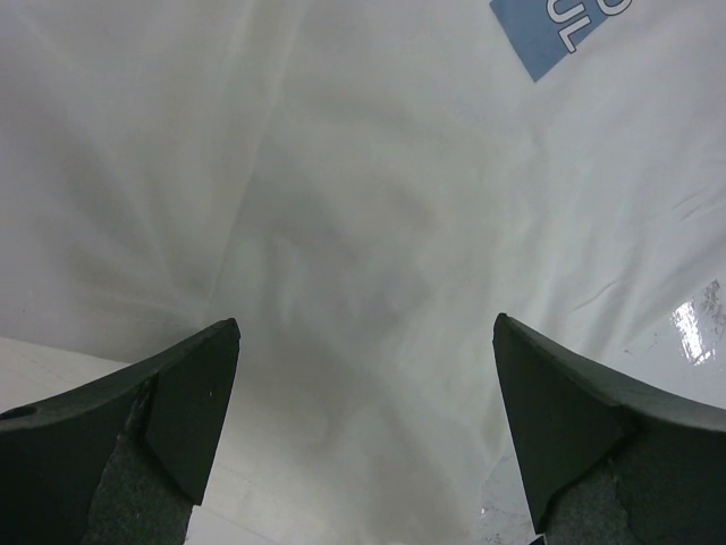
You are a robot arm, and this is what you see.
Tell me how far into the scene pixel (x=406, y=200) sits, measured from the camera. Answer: Along the camera's viewing axis, pixel (x=406, y=200) is 6.5 in out.
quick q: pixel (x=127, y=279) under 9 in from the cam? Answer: yes
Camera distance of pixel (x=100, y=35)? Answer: Measured from the camera, pixel (x=100, y=35) is 5.1 in away.
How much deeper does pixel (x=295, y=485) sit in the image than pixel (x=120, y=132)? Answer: The depth of pixel (x=295, y=485) exceeds that of pixel (x=120, y=132) by 2.3 in.
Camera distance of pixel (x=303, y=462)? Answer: Pixel (x=303, y=462) lies at roughly 7.6 in from the camera.
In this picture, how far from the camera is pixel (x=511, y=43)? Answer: Pixel (x=511, y=43) appears at a camera distance of 6.1 in.
